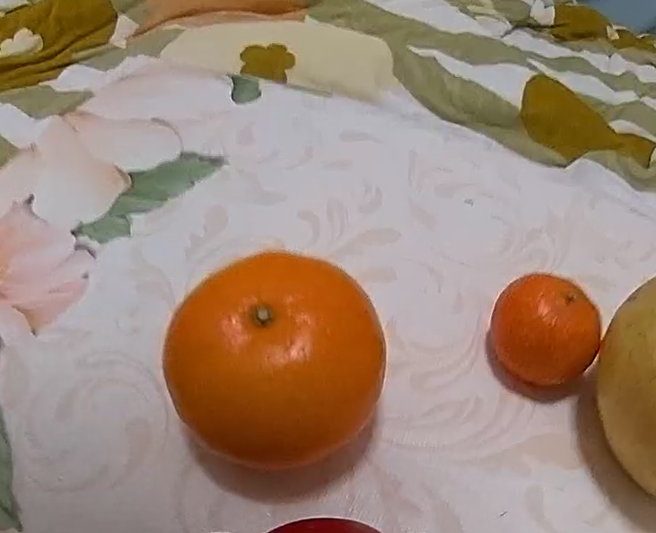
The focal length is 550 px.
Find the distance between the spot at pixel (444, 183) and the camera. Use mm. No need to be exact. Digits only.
237
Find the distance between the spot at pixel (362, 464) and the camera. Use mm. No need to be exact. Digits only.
149
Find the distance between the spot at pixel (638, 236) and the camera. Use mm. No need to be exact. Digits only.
228
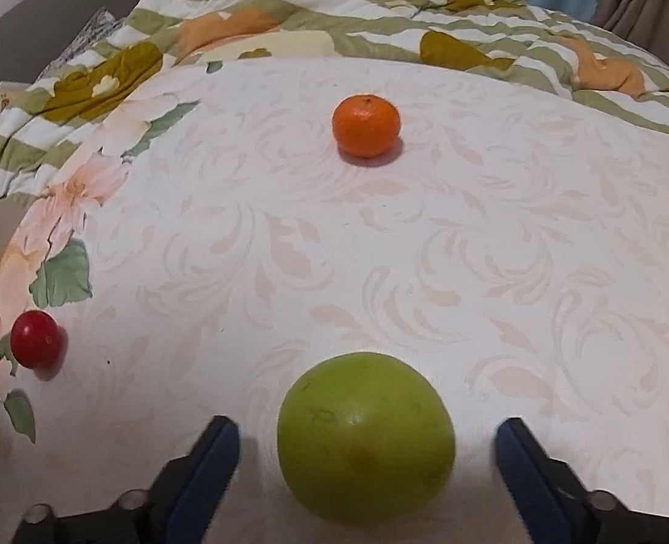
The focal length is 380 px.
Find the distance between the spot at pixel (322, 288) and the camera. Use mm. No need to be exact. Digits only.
157
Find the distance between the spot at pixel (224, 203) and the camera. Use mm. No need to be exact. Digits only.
192
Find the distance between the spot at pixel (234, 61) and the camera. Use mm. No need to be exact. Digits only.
296
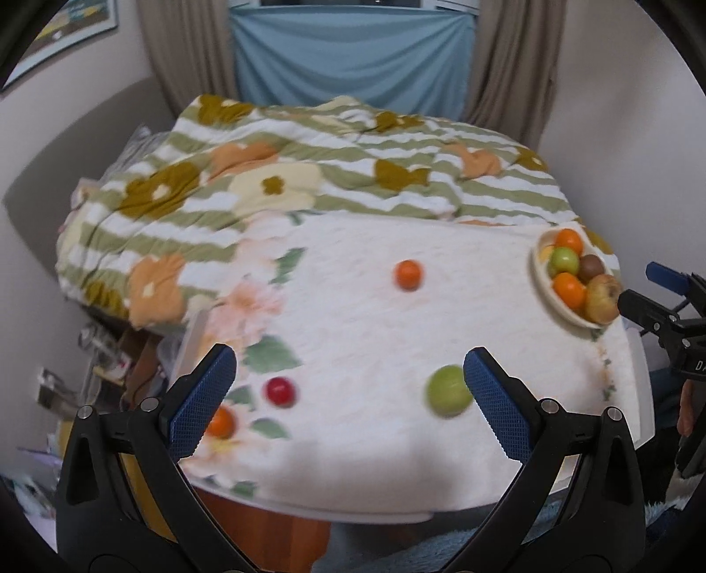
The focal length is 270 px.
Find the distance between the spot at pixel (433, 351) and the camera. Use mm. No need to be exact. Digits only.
296
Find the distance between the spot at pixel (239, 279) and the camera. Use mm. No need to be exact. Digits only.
353
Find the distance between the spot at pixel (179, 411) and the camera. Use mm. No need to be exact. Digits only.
60
